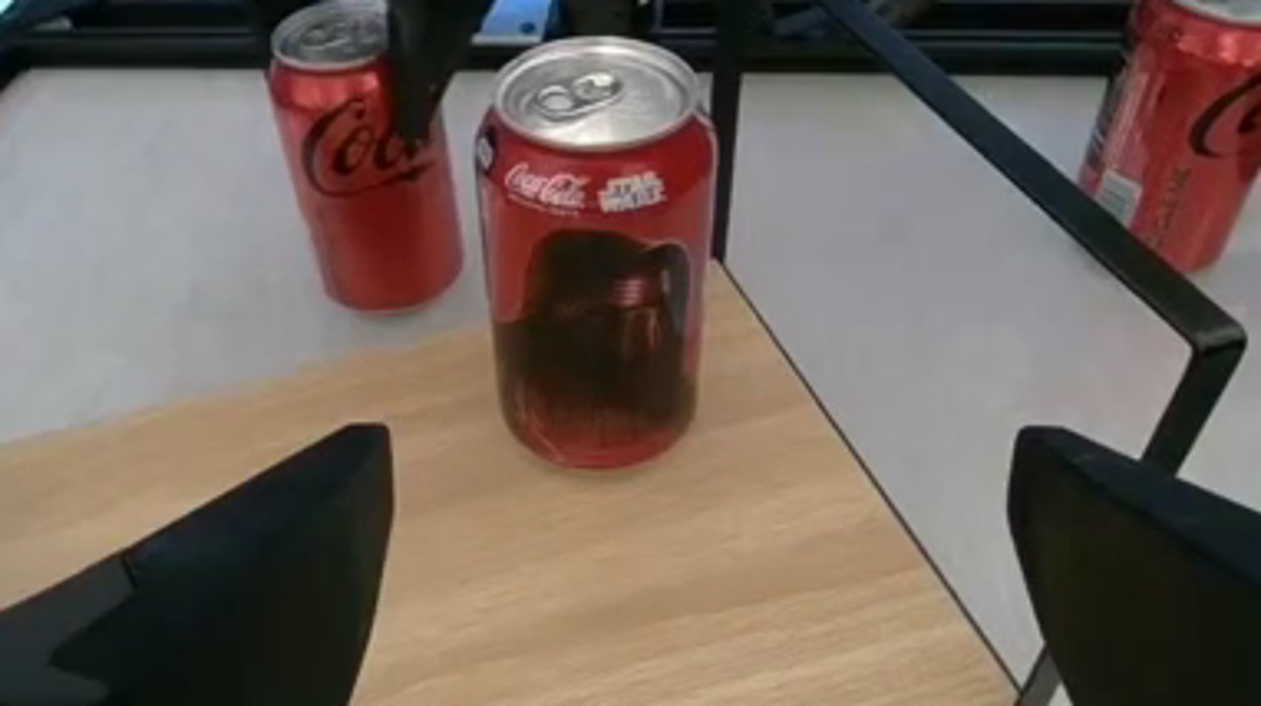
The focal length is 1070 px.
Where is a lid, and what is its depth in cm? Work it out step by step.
Pixel: (595, 90)
Edges: (500, 94), (698, 94)
Span in pixels = 698 − 500 = 198 px
Physical span ≈ 5.2 cm
Distance from the camera = focal length × physical span ÷ span in pixels = 1070 × 5.2 ÷ 198 = 28.1 cm
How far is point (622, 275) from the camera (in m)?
0.279
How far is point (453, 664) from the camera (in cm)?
28.5
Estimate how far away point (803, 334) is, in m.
0.443
